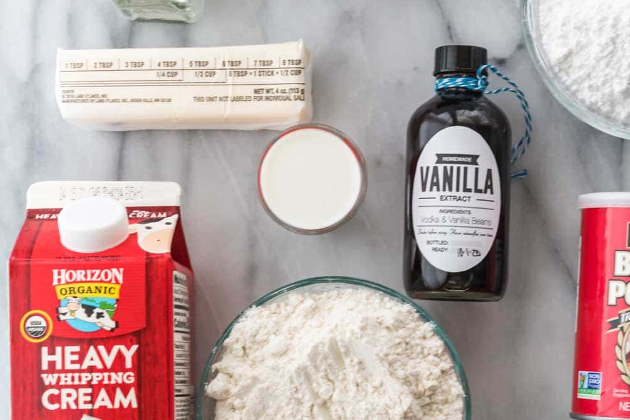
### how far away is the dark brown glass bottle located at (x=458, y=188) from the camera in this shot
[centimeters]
54.6

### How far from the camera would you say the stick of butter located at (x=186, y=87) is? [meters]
0.575

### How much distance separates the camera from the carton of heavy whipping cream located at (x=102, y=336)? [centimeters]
53.7

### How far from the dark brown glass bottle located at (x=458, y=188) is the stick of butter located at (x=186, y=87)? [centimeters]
14.0

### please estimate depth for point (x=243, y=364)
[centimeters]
54.9

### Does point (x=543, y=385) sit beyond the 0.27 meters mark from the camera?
Yes.

